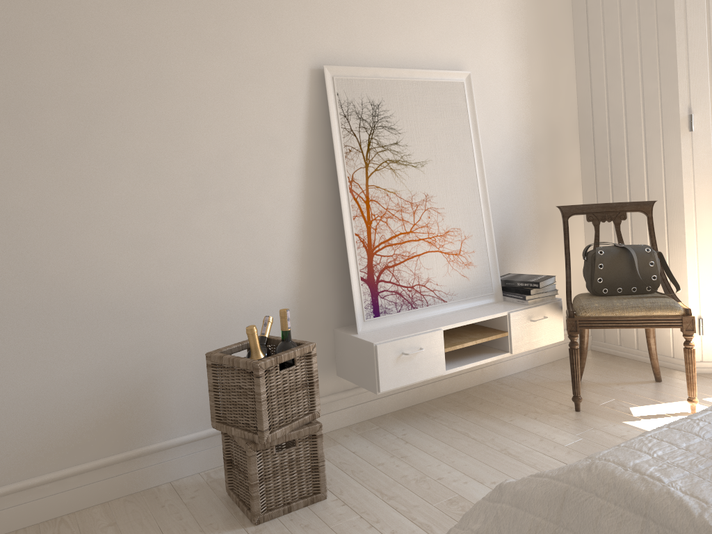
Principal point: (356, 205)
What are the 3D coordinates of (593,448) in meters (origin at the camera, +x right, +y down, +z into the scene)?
(0.92, 0.94, 2.37)

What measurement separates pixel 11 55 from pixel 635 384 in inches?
120

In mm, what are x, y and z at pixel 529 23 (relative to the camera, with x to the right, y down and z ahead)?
(955, -998, 3378)

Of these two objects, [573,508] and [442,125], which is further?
[442,125]

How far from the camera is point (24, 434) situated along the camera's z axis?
2100 mm

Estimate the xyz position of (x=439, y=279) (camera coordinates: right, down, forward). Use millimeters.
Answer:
(393, 350, 2874)

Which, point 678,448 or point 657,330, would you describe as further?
point 657,330

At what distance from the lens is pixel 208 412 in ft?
7.99

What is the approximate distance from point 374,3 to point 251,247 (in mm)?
1262

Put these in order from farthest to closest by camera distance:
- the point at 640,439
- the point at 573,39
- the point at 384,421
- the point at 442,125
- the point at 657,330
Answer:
1. the point at 573,39
2. the point at 657,330
3. the point at 442,125
4. the point at 384,421
5. the point at 640,439

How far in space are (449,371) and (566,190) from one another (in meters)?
1.44

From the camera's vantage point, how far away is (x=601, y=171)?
348cm

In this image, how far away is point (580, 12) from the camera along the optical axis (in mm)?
3514

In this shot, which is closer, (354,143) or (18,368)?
(18,368)

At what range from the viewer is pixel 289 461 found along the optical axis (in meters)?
2.07

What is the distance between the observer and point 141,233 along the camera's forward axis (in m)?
2.30

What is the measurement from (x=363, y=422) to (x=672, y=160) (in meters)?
2.02

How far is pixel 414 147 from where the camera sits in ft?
9.46

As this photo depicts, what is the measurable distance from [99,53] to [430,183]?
1.52 m

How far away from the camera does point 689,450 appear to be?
125cm

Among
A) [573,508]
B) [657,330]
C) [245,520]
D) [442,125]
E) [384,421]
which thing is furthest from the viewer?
[657,330]

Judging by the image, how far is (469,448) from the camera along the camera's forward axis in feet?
8.02

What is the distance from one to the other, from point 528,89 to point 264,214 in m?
1.70
